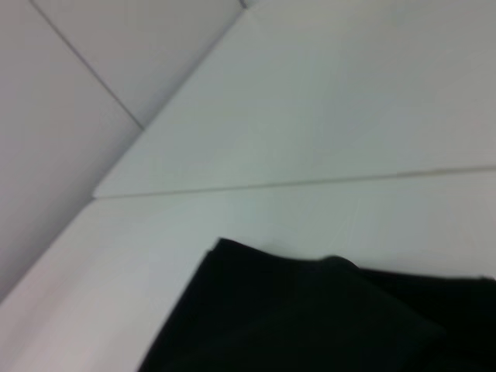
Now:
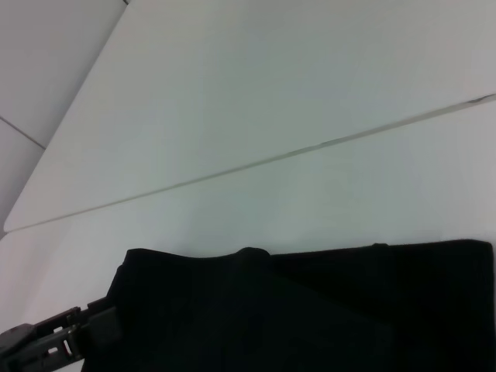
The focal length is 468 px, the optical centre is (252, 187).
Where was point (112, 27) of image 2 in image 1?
[225, 27]
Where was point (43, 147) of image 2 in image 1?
[142, 128]
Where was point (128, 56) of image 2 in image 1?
[236, 56]
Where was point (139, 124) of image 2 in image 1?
[240, 121]
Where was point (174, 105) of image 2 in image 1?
[278, 109]
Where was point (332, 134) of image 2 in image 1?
[447, 163]
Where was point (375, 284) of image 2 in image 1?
[479, 321]
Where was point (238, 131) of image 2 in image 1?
[342, 144]
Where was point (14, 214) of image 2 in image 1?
[105, 183]
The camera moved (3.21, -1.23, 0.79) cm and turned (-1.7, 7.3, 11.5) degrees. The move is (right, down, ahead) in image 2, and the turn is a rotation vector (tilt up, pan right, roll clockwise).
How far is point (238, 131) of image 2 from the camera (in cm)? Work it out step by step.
In image 1: (342, 144)
Lens distortion: small
Without the rotation = (342, 144) rotated by (1.7, -7.3, -11.5) degrees = (270, 120)
Shift in x = 270 − 238 = 32 px
Pixels from centre = 270 − 252 = 18 px
Depth = (focal length × move right − pixels from centre × move ahead) / shift = (468 × 3.21 − 18 × 0.79) / 32 = (1502.28 − 14.22) / 32 = 1488.06 / 32 = 46.5 cm
